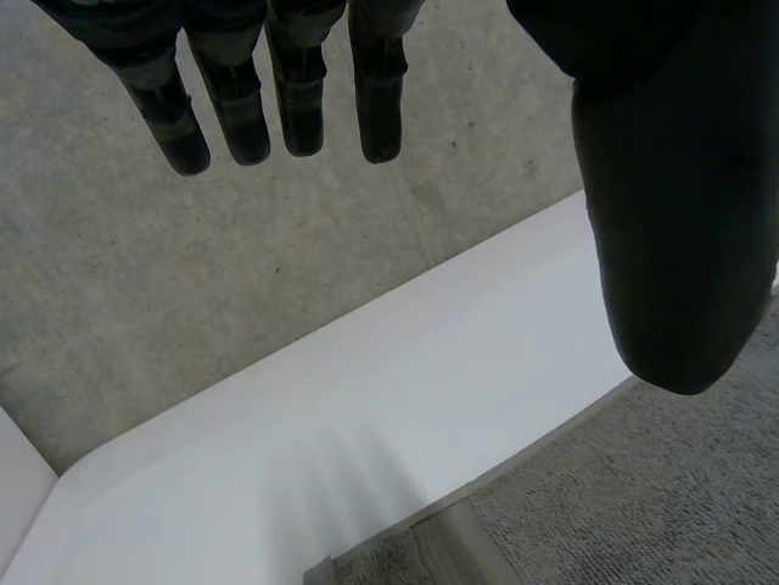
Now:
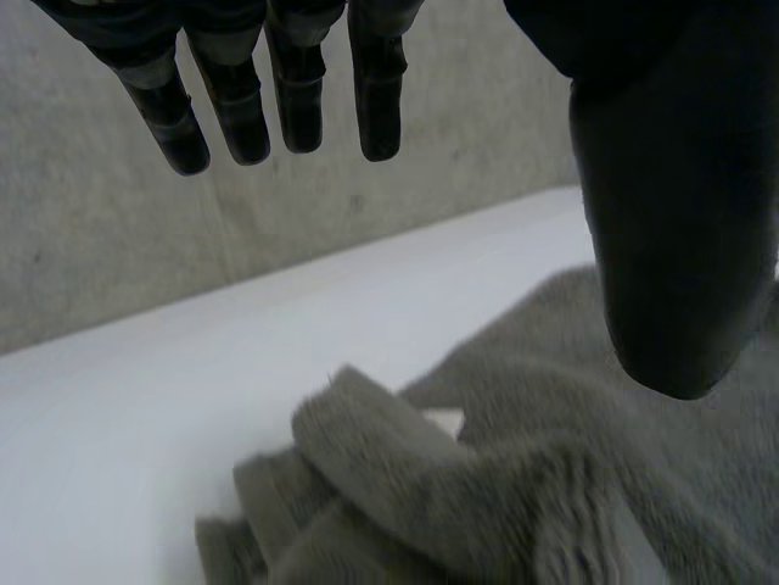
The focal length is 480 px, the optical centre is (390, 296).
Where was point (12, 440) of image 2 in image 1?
[345, 419]
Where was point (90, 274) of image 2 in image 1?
[318, 277]
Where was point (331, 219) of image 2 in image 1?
[510, 190]
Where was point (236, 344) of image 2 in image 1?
[490, 316]
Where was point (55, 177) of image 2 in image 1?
[282, 196]
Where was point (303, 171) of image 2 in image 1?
[480, 147]
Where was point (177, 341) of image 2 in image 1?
[425, 323]
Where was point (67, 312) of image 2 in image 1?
[305, 314]
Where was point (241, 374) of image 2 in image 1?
[522, 340]
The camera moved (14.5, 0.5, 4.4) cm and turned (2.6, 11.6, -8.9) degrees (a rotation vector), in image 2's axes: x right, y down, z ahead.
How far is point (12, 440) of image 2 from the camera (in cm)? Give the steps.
Match in image 1: (345, 419)
Lens distortion: small
Without the rotation = (345, 419) rotated by (-2.6, -11.6, 8.9) degrees = (221, 432)
Parallax in x = 221 − 12 = 209 px
Pixels from centre = 221 − 390 = -169 px
Depth = (focal length × move right − pixels from centre × move ahead) ÷ parallax = (480 × 14.5 − (-169) × 4.4) ÷ 209 = (6960 − (-743.6)) ÷ 209 = 7703.6 ÷ 209 = 36.9 cm
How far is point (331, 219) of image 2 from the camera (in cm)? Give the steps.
Match in image 1: (510, 190)
Lens distortion: small
Without the rotation = (510, 190) rotated by (-2.6, -11.6, 8.9) degrees = (423, 227)
Parallax in x = 423 − 331 = 92 px
Pixels from centre = 423 − 390 = 33 px
Depth = (focal length × move right − pixels from centre × move ahead) ÷ parallax = (480 × 14.5 − 33 × 4.4) ÷ 92 = (6960 − 145.2) ÷ 92 = 6814.8 ÷ 92 = 74.1 cm
